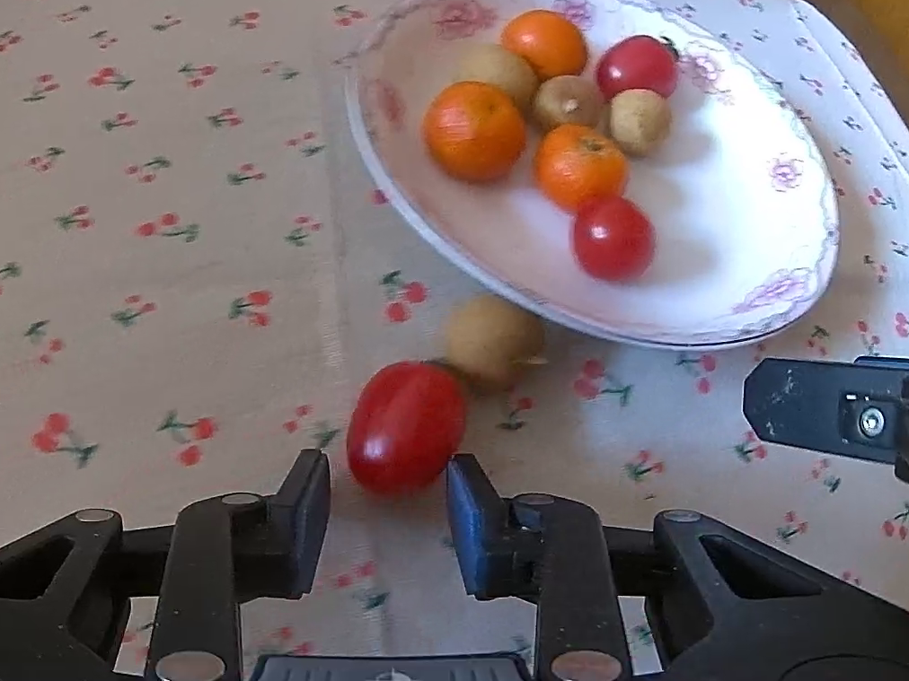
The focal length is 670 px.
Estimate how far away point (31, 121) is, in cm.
22.8
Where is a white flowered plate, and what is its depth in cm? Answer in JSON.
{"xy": [745, 212], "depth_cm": 23.5}
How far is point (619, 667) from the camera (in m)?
0.06
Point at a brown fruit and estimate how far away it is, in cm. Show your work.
Position in the image: (494, 342)
Edges: (448, 322), (531, 364)
Size in the image = √((531 − 448)² + (364 − 322)²) = 93 px
Real size ≈ 2.6 cm
Distance from the camera = focal length × real size / size in the image = 670 × 2.6 / 93 = 18.7 cm
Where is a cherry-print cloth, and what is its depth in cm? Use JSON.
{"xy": [54, 248], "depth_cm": 20.0}
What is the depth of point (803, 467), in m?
0.20
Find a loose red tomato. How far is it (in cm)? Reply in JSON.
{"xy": [406, 427], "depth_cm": 15.2}
